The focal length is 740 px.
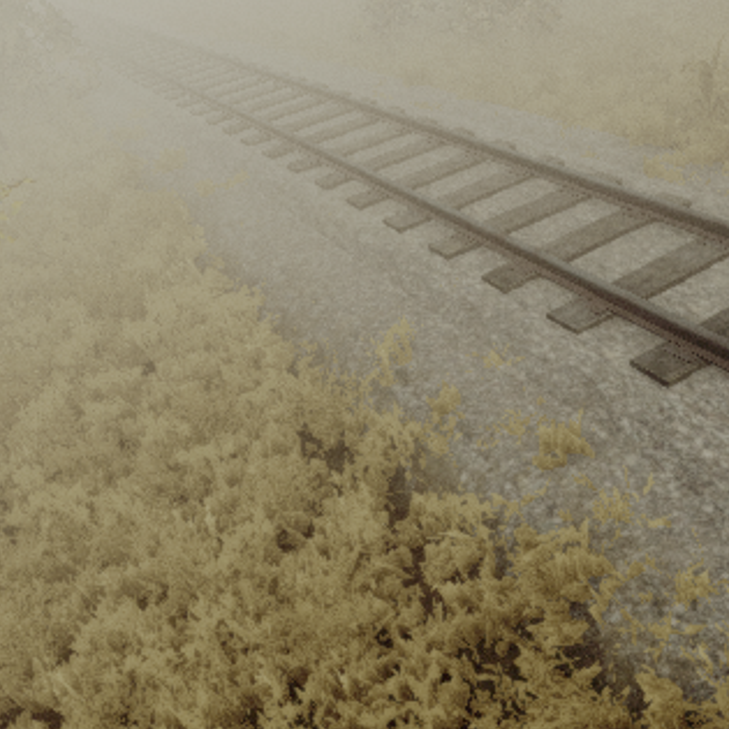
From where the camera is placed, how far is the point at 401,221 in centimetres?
886

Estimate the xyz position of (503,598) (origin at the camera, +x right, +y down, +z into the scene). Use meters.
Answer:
(0.89, 1.48, 4.60)

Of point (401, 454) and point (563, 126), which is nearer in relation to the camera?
point (401, 454)

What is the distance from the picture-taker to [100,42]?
26043 mm

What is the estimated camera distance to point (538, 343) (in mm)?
6347

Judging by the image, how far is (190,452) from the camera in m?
6.39

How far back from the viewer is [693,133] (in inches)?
391

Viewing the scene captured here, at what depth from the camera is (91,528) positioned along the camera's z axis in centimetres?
597

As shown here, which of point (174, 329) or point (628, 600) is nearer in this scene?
point (628, 600)

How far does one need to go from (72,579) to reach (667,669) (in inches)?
181

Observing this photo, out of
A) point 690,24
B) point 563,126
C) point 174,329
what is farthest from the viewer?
point 690,24

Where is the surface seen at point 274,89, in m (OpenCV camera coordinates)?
(-1.81, -5.73, 15.72)

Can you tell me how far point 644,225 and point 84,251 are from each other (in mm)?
7768

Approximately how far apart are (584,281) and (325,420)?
2657 mm

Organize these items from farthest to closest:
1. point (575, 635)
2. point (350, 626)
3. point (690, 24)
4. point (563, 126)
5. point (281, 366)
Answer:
point (690, 24) > point (563, 126) > point (281, 366) > point (350, 626) > point (575, 635)

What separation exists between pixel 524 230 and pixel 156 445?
4462 millimetres

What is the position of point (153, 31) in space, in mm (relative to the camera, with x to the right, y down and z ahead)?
(-7160, -11511, 26451)

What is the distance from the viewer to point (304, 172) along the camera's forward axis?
440 inches

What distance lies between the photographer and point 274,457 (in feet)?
20.8

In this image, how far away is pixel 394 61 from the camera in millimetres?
17783

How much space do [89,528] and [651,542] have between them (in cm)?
433

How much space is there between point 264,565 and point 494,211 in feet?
16.8

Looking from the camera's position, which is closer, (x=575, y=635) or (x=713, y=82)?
(x=575, y=635)
